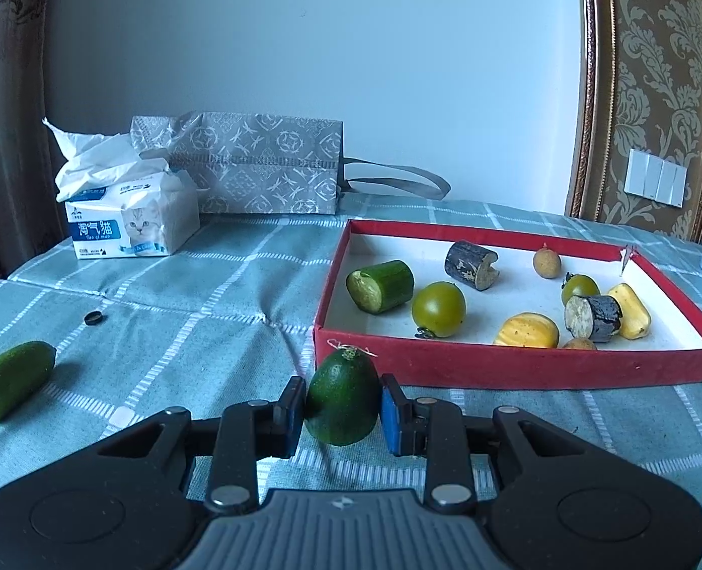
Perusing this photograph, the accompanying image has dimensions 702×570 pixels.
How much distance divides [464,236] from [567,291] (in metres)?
0.119

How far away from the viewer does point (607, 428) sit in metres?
0.169

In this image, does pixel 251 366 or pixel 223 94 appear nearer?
pixel 251 366

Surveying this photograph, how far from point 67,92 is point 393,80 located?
82.7 centimetres

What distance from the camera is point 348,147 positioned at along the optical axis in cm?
71.2

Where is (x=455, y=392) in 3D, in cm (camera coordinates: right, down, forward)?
(5.8, 6.0, 19.9)

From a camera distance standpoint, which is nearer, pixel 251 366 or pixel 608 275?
pixel 251 366

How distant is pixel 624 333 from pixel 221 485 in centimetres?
30.5

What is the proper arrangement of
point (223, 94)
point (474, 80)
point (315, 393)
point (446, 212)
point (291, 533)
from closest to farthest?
1. point (291, 533)
2. point (315, 393)
3. point (446, 212)
4. point (474, 80)
5. point (223, 94)

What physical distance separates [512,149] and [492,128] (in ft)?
0.189

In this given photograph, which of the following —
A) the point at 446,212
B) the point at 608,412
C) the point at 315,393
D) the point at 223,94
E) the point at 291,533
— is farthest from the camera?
the point at 223,94

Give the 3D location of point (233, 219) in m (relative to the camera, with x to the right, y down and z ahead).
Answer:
(-0.146, -0.082, 0.452)

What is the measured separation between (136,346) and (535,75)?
77.6cm

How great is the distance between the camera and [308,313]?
0.881 ft

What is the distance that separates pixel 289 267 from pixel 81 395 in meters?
0.206

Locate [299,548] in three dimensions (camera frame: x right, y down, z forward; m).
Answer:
(-0.008, 0.040, 0.047)

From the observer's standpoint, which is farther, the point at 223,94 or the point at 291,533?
the point at 223,94

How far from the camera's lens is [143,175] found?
13.24 inches

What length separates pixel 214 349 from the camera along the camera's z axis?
228 millimetres

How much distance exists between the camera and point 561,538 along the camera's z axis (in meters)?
0.044

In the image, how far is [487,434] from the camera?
0.288ft

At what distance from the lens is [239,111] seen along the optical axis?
27.49 inches

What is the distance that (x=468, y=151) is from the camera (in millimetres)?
684
